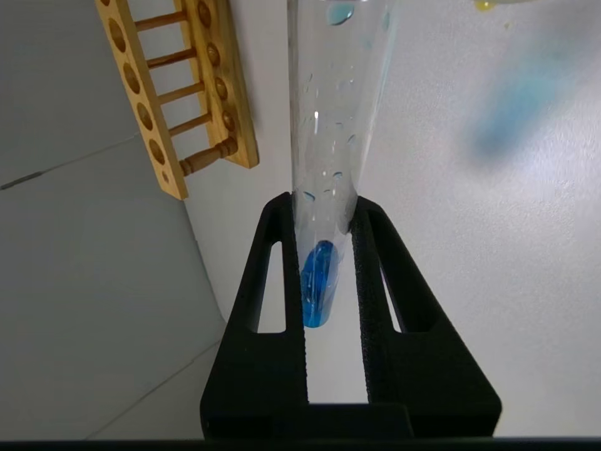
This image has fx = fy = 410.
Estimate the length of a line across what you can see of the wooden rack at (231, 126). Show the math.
Real size ≈ 9.3 cm
Edge pixels: (130, 102), (240, 64)
Size in pixels = √((240 - 130)² + (102 - 64)²) = 116 px
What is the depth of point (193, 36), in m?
0.344
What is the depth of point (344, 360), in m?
0.453
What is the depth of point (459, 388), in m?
0.069
